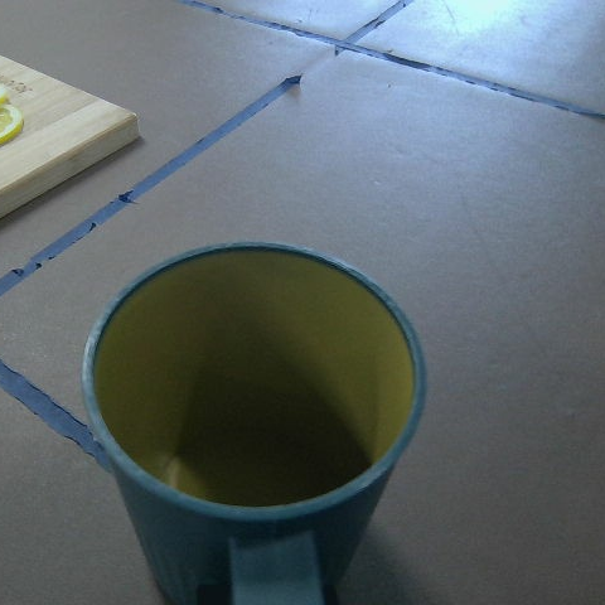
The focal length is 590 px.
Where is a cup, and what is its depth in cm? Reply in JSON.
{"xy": [266, 488], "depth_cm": 21.2}
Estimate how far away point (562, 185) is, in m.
0.349
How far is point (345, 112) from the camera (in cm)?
41.3
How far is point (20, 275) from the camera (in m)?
0.303
